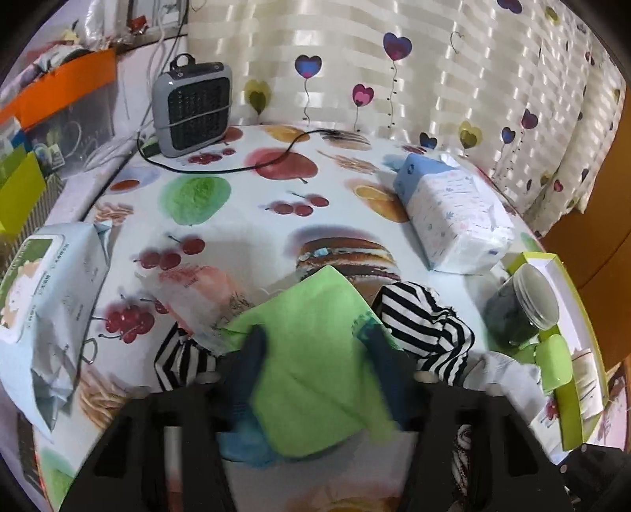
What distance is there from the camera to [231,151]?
0.306 m

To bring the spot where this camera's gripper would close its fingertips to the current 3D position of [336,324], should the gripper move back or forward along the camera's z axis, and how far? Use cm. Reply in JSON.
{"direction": "back", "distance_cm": 2.3}

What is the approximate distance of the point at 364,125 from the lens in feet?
1.410

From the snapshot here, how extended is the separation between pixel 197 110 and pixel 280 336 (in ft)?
1.013

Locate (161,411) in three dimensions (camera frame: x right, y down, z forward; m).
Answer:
(-0.048, 0.045, 0.055)

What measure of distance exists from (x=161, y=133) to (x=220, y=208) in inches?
6.21

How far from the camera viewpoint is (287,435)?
9.0 centimetres

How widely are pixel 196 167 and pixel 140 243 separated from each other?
0.450ft

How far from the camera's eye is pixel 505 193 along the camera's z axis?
2.026 feet

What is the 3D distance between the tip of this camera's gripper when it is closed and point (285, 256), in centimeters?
8.9

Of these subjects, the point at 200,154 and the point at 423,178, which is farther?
the point at 200,154

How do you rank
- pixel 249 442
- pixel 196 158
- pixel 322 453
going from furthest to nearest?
pixel 196 158
pixel 322 453
pixel 249 442

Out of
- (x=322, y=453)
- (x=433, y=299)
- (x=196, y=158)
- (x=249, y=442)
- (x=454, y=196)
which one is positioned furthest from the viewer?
(x=196, y=158)

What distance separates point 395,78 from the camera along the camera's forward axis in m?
0.366

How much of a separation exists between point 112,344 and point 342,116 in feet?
1.598

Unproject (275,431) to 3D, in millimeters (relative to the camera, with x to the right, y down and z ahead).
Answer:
(-18, 73, 89)

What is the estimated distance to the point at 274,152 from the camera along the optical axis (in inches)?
12.48

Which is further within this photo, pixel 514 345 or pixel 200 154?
pixel 200 154

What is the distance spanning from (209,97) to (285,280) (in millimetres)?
267

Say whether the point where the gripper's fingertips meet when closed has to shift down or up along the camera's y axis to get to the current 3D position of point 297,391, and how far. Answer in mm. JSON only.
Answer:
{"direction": "down", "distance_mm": 20}

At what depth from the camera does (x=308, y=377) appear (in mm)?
100

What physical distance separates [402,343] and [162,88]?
1.178 ft

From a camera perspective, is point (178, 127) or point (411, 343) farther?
point (178, 127)

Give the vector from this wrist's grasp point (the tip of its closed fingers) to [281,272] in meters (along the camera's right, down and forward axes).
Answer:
(-0.026, -0.030, 0.062)

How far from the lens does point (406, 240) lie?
0.797ft

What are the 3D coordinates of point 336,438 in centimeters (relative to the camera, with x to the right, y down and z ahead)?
(1.0, 8.1, 9.4)

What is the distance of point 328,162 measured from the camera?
321mm
